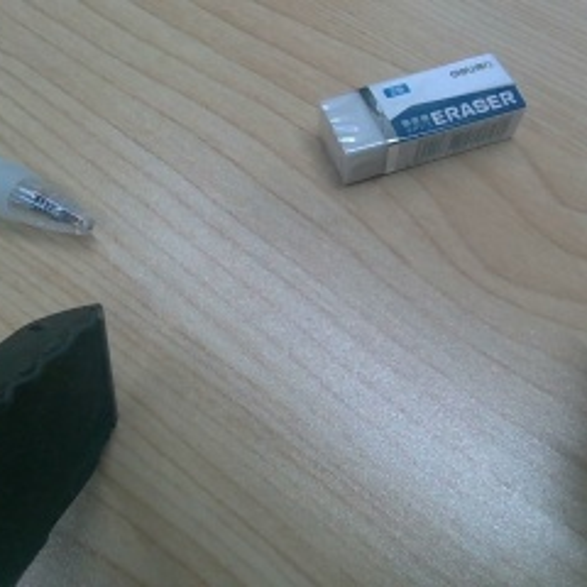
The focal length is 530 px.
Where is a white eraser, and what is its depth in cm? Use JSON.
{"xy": [421, 116], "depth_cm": 11.5}
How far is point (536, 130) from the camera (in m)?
0.127
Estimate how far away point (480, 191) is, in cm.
11.9
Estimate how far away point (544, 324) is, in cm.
10.5
